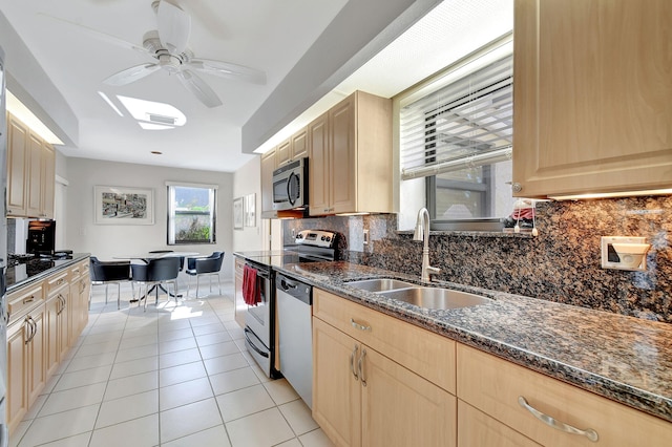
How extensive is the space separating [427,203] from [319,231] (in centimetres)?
119

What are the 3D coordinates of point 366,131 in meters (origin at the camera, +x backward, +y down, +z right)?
(-2.07, -0.64, 0.22)

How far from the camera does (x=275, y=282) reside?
7.45 ft

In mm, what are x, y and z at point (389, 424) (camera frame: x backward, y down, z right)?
(-1180, 801, 211)

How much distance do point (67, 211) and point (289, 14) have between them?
5588mm

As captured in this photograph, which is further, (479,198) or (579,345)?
(479,198)

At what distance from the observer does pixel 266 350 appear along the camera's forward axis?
2.35 metres

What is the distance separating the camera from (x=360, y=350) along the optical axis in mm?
1337

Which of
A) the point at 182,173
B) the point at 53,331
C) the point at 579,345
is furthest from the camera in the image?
the point at 182,173

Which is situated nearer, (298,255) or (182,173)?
(298,255)

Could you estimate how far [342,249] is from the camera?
106 inches

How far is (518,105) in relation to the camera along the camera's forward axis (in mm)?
1043

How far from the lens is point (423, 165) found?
1983 mm

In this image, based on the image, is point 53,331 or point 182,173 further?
point 182,173

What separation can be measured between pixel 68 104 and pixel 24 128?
20.9 inches

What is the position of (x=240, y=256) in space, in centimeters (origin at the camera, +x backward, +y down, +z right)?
(-311, 35, -100)

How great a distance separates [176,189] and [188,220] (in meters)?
0.68

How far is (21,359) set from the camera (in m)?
1.74

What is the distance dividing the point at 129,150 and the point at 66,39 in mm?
3163

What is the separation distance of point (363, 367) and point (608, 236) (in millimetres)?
1086

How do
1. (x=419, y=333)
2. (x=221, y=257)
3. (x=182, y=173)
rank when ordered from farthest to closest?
1. (x=182, y=173)
2. (x=221, y=257)
3. (x=419, y=333)

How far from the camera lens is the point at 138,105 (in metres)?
3.24

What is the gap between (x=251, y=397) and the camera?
209 centimetres
